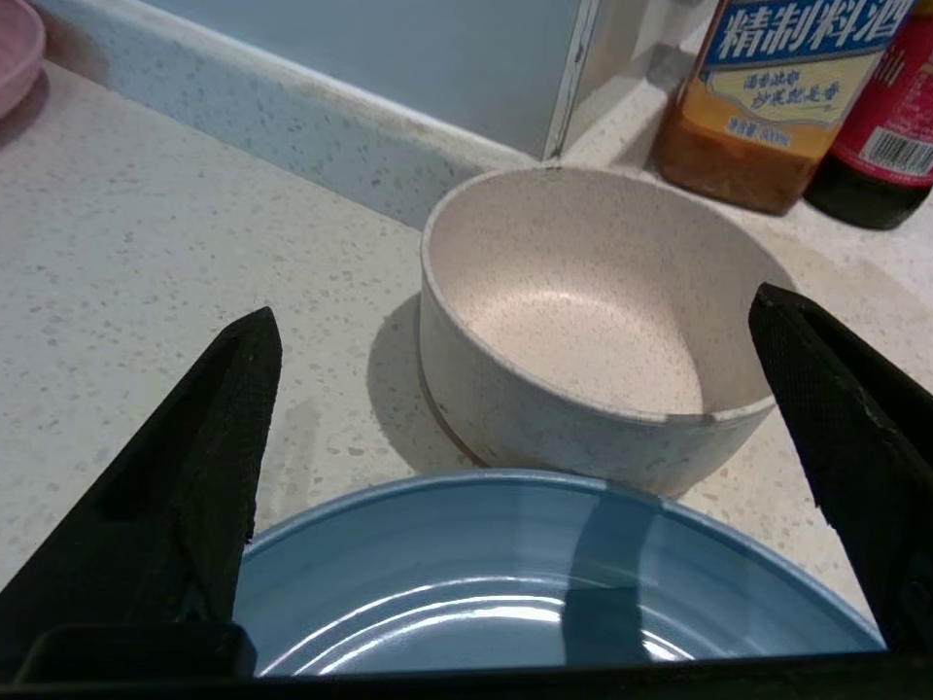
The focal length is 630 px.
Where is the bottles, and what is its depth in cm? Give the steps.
Position in the image: (782, 88)
Edges: (701, 47), (844, 117)
Apparent size = sqrt((844 - 701)**2 + (117 - 47)**2) = 159 px
True size ~ 7.3 cm
Distance from the camera = focal length * true size / apparent size = 630 * 7.3 / 159 = 28.9 cm
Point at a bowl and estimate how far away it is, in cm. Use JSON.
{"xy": [589, 330], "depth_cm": 23.4}
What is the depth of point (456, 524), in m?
0.155
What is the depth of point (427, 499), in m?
0.151
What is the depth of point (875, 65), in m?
0.268
